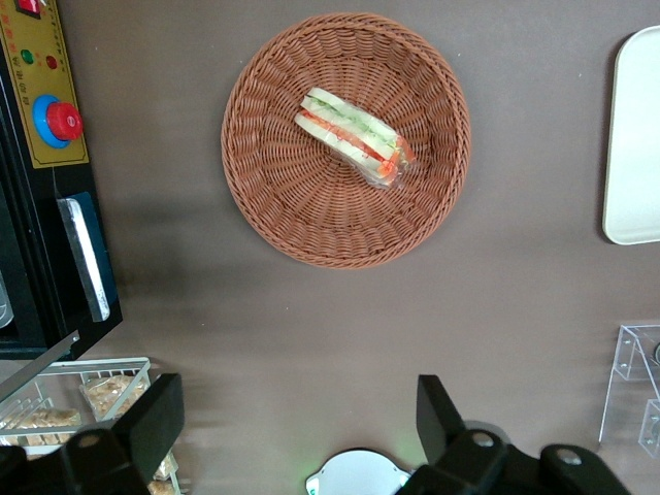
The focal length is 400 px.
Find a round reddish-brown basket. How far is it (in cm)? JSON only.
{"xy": [307, 203], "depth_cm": 53.5}
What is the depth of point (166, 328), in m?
0.62
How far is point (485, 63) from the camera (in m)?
0.48
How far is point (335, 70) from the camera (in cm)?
48.2
